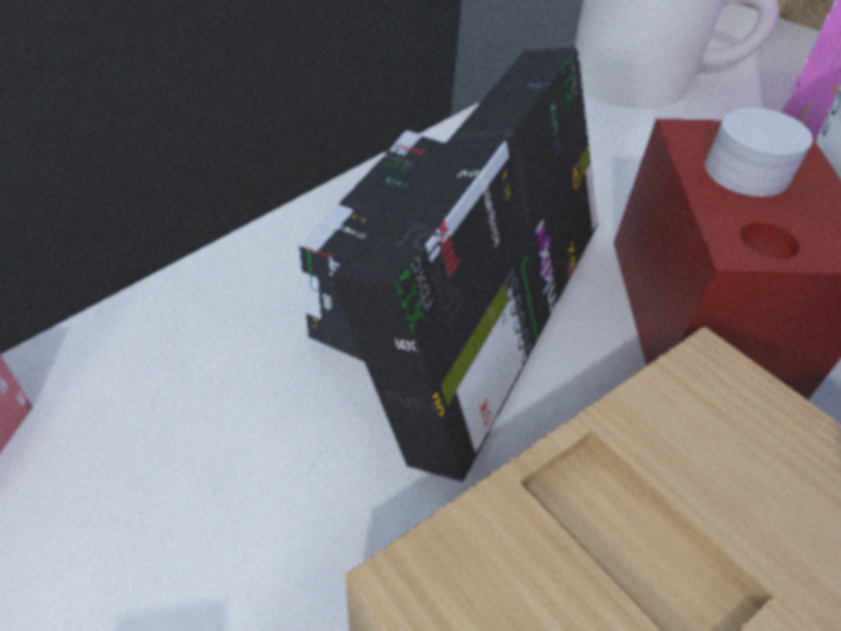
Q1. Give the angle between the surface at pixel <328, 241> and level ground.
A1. 0 degrees

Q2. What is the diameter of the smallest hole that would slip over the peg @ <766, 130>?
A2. 2.8 centimetres

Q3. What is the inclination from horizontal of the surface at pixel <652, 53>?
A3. 88 degrees

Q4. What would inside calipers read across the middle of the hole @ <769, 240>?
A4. 1.7 centimetres

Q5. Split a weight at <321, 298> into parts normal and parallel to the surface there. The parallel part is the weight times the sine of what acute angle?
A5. 90 degrees

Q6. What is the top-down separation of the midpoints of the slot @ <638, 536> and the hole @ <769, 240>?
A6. 10.8 centimetres

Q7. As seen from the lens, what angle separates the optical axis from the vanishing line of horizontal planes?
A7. 47 degrees

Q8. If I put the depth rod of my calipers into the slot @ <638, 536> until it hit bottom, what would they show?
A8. 0.7 centimetres

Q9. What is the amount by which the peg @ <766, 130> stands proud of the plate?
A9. 1.6 centimetres

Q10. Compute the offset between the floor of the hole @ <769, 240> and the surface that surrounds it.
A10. 0.4 centimetres

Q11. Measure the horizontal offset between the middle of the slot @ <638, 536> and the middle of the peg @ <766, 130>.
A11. 14.2 centimetres

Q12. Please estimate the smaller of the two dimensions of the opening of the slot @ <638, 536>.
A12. 2.7 centimetres

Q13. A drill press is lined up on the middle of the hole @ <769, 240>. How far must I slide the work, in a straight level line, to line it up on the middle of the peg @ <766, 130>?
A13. 3.7 centimetres

